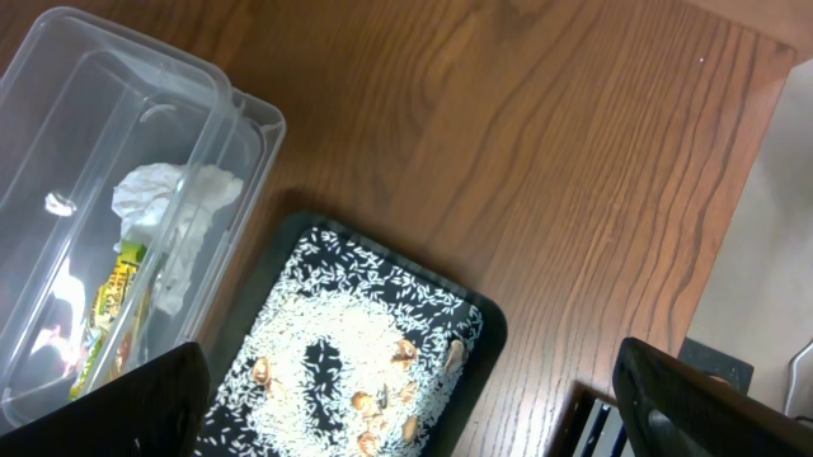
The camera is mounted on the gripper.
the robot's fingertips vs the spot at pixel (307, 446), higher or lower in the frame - Higher.
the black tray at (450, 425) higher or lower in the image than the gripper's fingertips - Lower.
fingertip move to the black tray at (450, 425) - Right 0.036 metres, then down 0.205 metres, then forward 0.157 metres.
